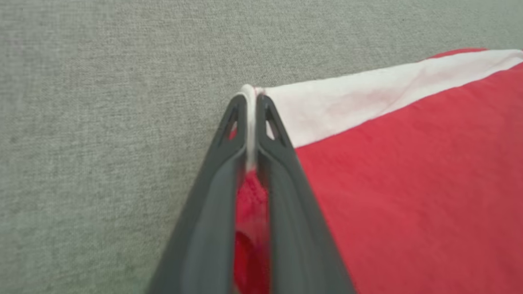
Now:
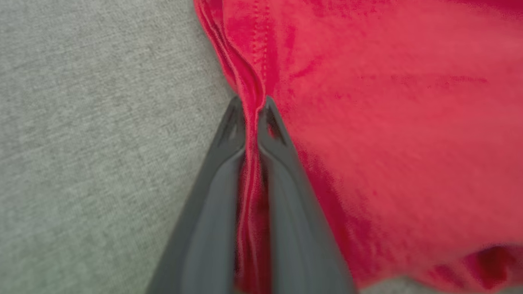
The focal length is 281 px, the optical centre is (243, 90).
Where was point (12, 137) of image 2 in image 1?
[186, 11]
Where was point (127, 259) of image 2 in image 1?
[242, 74]
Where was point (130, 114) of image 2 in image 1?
[246, 21]
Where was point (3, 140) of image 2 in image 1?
[181, 11]
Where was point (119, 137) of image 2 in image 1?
[240, 28]
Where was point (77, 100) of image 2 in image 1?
[219, 7]
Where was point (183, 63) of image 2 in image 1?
[274, 8]
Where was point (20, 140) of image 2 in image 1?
[190, 14]
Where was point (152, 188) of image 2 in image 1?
[256, 53]
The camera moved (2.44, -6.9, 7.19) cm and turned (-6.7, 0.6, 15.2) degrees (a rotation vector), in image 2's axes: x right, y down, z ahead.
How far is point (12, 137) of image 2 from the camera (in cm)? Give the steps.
In image 1: (186, 11)
Lens distortion: too large to triangulate
Depth by eye ≈ 8.6 cm
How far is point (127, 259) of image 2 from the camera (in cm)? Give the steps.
In image 1: (242, 74)
Lens distortion: small
With the camera's turn undone = (242, 74) rotated by (6.7, -0.6, -15.2) degrees = (230, 42)
Disparity in y = 42 - 259 = -217 px
Pixels from centre = 42 - 90 = -48 px
Depth = (focal length * move down - pixels from centre * move ahead) / disparity = (281 * (-6.9) - (-48) * 7.19) / (-217) = (-1938.9 - (-345.12)) / (-217) = -1593.78 / (-217) = 7.3 cm
